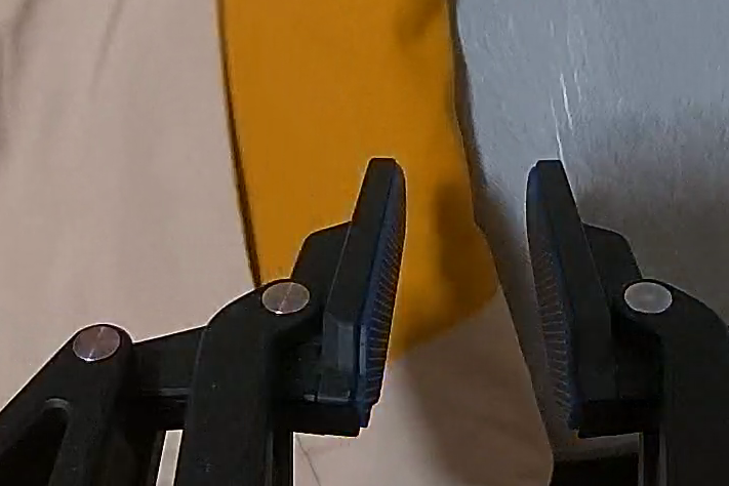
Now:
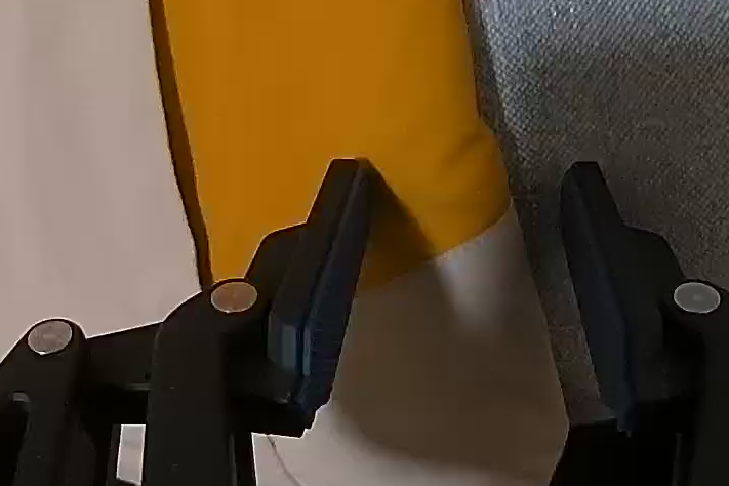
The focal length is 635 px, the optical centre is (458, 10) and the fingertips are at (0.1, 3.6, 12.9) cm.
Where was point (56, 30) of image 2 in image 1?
[152, 152]
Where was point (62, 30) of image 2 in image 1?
[156, 152]
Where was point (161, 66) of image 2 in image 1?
[241, 186]
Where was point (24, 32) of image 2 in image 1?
[121, 151]
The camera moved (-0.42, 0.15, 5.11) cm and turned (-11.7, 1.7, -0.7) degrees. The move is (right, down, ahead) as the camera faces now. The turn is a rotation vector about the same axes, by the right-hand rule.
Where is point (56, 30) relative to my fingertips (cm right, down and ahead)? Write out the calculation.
Match in image 1: (152, 152)
Lens distortion: too large to triangulate
Estimated depth ≈ 14.2 cm
Right of the camera ≈ -10.5 cm
Down from the camera ≈ 0.5 cm
From the fingertips = (right, down, depth) − fingertips = (-10.5, 0.5, 14.2) − (0.1, 3.6, 12.9) = (-10.6, -3.1, 1.3) cm
Between the fingers? no
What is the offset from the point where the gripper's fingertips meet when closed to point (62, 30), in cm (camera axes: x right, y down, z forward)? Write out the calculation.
Match in image 1: (156, 152)
Lens distortion: too large to triangulate
Estimated depth ≈ 14.2 cm
Right of the camera ≈ -10.3 cm
Down from the camera ≈ 0.5 cm
From the fingertips = (right, down, depth) − fingertips = (-10.3, 0.5, 14.2) − (0.1, 3.6, 12.9) = (-10.4, -3.1, 1.3) cm
Between the fingers? no
